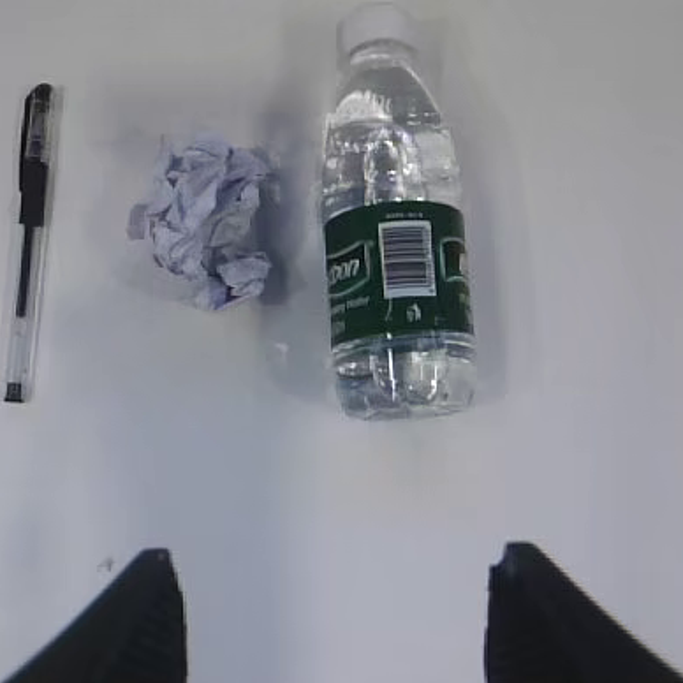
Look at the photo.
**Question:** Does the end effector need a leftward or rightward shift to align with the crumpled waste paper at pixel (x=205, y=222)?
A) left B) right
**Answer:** A

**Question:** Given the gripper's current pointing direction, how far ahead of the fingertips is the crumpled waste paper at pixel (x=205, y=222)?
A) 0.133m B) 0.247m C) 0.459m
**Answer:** B

